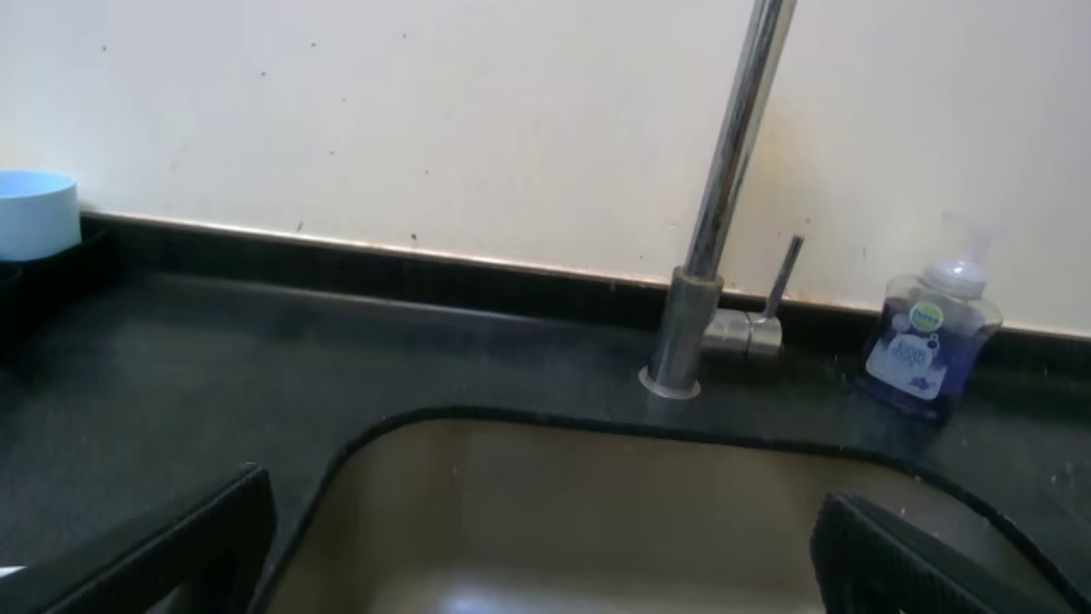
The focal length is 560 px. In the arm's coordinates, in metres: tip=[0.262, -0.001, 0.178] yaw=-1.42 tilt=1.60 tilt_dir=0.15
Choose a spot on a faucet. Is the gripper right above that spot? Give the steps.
Faucet: at (725, 203)
Where the gripper would land: below the image
Error right in the image ~ 0.120 m
Error up in the image ~ 0.296 m
Image right, in the arm's axes = (cos(yaw), sin(yaw)) = (cos(-1.42), sin(-1.42)) = (0.150, -0.989)
Image up, in the arm's axes = (-sin(yaw), cos(yaw)) = (0.989, 0.150)
Move = error right * image right + error up * image up = 0.120 * (0.150, -0.989) + 0.296 * (0.989, 0.150) = (0.311, -0.074) m
Goal = tip + move = (0.262, -0.001) + (0.311, -0.074) = (0.573, -0.075) m
Distance to move = sqrt(0.311**2 + (-0.074)**2) = 0.320 m
Lined up (within 0.02 m)? 0.320 >= 0.02, so no
